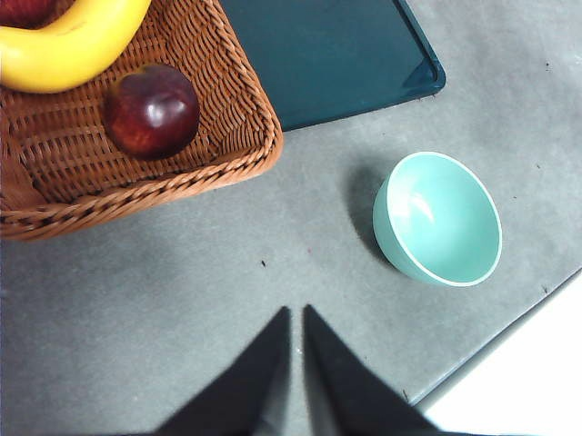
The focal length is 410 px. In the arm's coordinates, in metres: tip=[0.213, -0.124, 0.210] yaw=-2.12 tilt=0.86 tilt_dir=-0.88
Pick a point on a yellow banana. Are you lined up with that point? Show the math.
Yellow banana: pixel (68, 40)
Going straight down, the gripper lands at: (202, 374)
Gap right in the picture ≈ -0.116 m
Gap up in the picture ≈ 0.196 m
Picture right, in the arm's axes = (cos(yaw), sin(yaw)) = (cos(-2.12), sin(-2.12)) = (-0.522, -0.853)
Picture up, in the arm's axes = (-sin(yaw), cos(yaw)) = (0.853, -0.522)
Move = gap right × picture right + gap up × picture up = -0.116 × (-0.522, -0.853) + 0.196 × (0.853, -0.522) = (0.228, -0.003) m
Goal = tip + move = (0.213, -0.124) + (0.228, -0.003) = (0.441, -0.127) m
Length of the move = √(0.228² + (-0.003)²) = 0.228 m
Lined up (within 0.02 m)? 0.228 ≥ 0.02, so no
